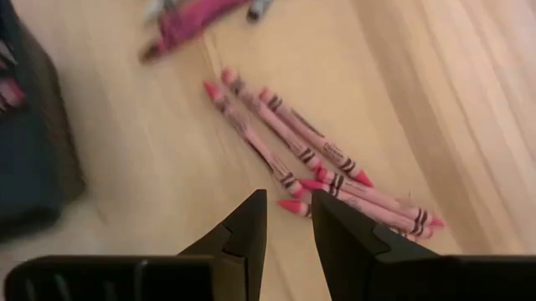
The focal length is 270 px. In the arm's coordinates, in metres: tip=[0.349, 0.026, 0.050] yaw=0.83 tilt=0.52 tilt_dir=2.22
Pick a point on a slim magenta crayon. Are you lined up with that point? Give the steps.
Slim magenta crayon: pixel (283, 176)
Spot straight below the gripper: (273, 196)
Gap right in the picture ≈ 0.006 m
Gap up in the picture ≈ 0.012 m
Picture right, in the arm's axes = (cos(yaw), sin(yaw)) = (cos(0.83), sin(0.83)) = (0.675, 0.738)
Picture up, in the arm's axes = (-sin(yaw), cos(yaw)) = (-0.738, 0.675)
Move = gap right × picture right + gap up × picture up = 0.006 × (0.675, 0.738) + 0.012 × (-0.738, 0.675) = (-0.005, 0.013) m
Target = tip + move = (0.349, 0.026) + (-0.005, 0.013) = (0.344, 0.039) m
Length of the move = √((-0.005)² + 0.013²) = 0.014 m
Lined up (within 0.02 m)? 0.014 < 0.02, so yes
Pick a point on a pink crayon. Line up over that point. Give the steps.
Pink crayon: pixel (287, 114)
Spot straight below the gripper: (273, 196)
Gap right in the picture ≈ 0.009 m
Gap up in the picture ≈ 0.050 m
Picture right, in the arm's axes = (cos(yaw), sin(yaw)) = (cos(0.83), sin(0.83)) = (0.675, 0.738)
Picture up, in the arm's axes = (-sin(yaw), cos(yaw)) = (-0.738, 0.675)
Move = gap right × picture right + gap up × picture up = 0.009 × (0.675, 0.738) + 0.050 × (-0.738, 0.675) = (-0.031, 0.040) m
Target = tip + move = (0.349, 0.026) + (-0.031, 0.040) = (0.318, 0.066) m
Length of the move = √((-0.031)² + 0.040²) = 0.051 m
Lined up to begin with (within 0.02 m)? 0.051 ≥ 0.02, so no
